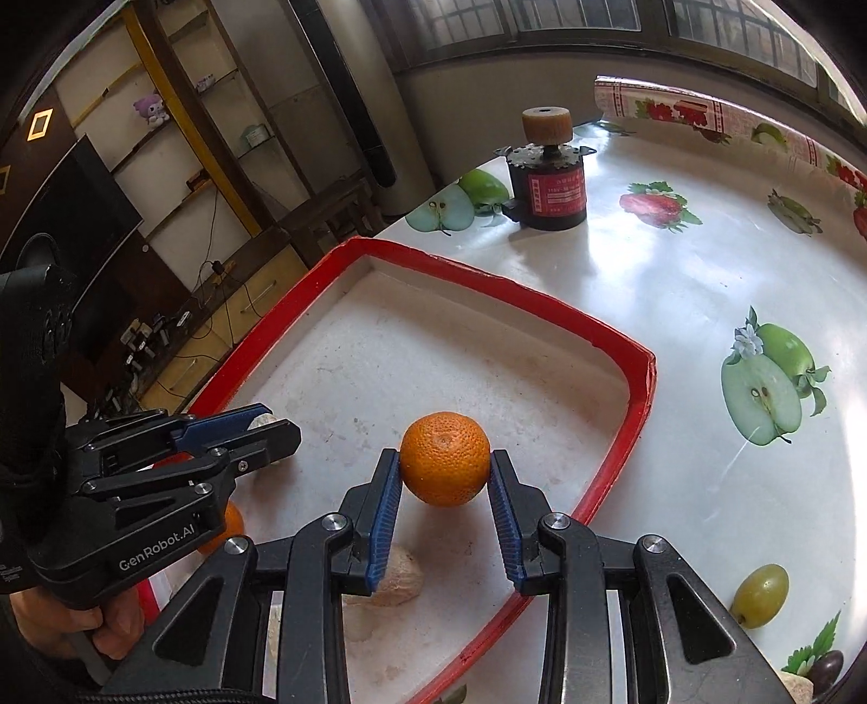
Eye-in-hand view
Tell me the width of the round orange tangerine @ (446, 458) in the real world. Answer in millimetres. 32 millimetres
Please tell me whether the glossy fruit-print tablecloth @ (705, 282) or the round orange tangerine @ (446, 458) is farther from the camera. the glossy fruit-print tablecloth
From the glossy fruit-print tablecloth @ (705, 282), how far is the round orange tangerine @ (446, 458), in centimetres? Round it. 20 centimetres
